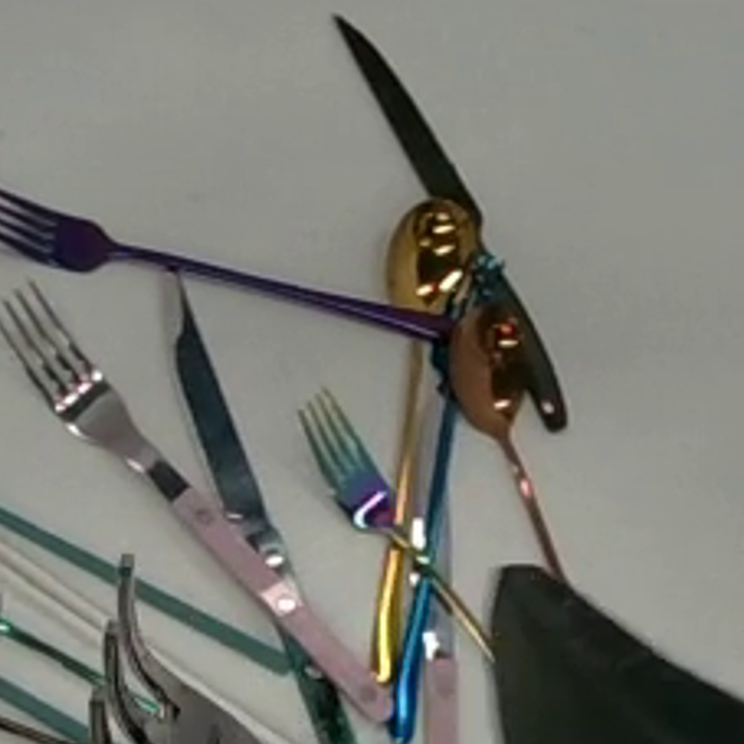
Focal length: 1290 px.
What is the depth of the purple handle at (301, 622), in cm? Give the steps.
Real size ~ 11.6 cm
Edge pixels: (180, 492), (385, 713)
Size in pixels = sqrt((385 - 180)**2 + (713 - 492)**2) = 301 px
Depth = focal length * real size / size in pixels = 1290 * 11.6 / 301 = 49.7 cm
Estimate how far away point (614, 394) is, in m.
0.576
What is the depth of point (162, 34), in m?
0.558
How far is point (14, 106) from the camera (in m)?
0.526
